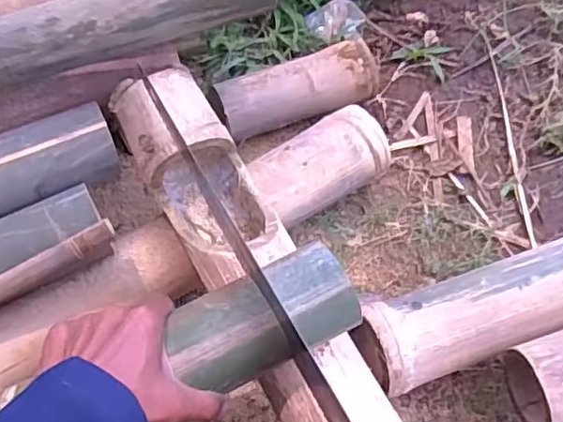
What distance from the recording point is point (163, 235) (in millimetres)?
610

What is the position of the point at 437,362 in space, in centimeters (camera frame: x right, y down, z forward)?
(13.7, 13.3, 54.2)

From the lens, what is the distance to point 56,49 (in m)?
0.514

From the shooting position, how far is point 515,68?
0.826 m

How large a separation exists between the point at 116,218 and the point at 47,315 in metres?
0.169

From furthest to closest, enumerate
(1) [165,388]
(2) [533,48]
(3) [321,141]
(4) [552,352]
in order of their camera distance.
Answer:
1. (2) [533,48]
2. (3) [321,141]
3. (4) [552,352]
4. (1) [165,388]

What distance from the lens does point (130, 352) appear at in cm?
39.3

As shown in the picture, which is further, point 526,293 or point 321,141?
point 321,141

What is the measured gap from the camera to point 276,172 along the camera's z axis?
64.9cm

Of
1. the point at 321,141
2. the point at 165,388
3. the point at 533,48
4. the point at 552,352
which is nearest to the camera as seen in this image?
the point at 165,388

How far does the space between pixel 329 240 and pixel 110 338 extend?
1.188 ft

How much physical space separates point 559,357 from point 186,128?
0.363 meters

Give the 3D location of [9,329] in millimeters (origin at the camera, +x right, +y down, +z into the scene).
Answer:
(-249, 109, 543)

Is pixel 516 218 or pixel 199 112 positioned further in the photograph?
pixel 516 218

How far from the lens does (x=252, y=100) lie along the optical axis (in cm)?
71.6

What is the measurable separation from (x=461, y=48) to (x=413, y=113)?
0.123 m

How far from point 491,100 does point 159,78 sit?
460 mm

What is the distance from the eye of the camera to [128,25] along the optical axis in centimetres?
52.3

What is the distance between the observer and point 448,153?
783 mm

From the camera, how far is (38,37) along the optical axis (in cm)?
50.6

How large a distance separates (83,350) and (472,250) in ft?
1.601

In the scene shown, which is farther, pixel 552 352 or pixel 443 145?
pixel 443 145

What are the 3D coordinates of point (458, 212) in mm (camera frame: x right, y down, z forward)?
(214, 2, 751)
